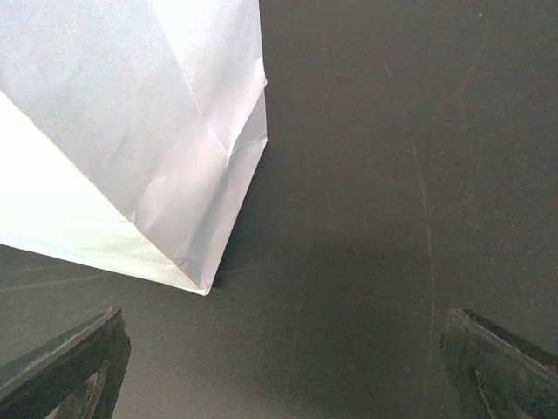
**Question:** Find a light-blue paper bag. Give the pixel, then the depth in centimetres. Not visible? Then just say None.
**Answer:** (131, 131), 9.9 cm

